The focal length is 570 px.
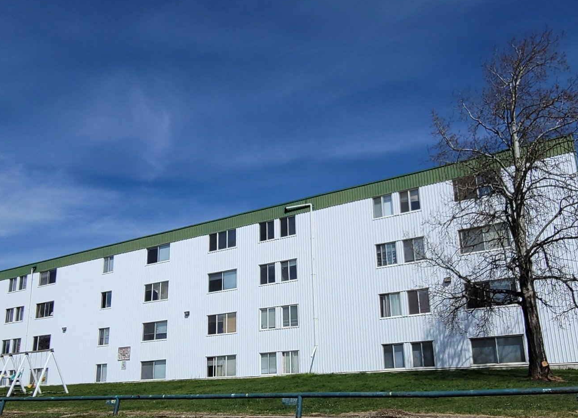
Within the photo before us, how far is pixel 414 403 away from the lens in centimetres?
1548

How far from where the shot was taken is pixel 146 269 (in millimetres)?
42043

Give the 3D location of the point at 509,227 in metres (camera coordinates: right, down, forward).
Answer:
(9.02, 0.79, 24.19)

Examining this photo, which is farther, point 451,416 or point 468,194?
point 468,194

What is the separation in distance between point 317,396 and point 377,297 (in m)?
20.1

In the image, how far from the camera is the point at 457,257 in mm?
29857

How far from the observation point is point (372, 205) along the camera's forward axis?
33601 millimetres

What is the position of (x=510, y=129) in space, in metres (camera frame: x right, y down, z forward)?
(9.00, -3.20, 24.04)

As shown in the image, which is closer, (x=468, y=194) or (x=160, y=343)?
(x=468, y=194)

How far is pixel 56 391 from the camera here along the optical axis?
3501 centimetres

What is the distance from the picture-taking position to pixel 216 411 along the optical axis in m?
16.3

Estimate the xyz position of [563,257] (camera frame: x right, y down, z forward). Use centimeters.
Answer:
(1263, 225, 2729)

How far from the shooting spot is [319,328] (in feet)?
109

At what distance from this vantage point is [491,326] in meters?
27.9

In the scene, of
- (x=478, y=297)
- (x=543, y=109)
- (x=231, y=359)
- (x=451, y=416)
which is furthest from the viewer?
(x=231, y=359)

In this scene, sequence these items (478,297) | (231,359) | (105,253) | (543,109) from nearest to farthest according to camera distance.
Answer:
(543,109), (478,297), (231,359), (105,253)

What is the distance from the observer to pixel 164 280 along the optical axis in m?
40.9

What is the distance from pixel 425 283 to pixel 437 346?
128 inches

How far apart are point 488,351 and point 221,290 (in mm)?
17300

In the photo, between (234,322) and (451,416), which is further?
(234,322)

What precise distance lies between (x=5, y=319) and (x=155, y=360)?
62.6ft

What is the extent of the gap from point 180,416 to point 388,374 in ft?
52.7

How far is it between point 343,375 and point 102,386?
17667 mm
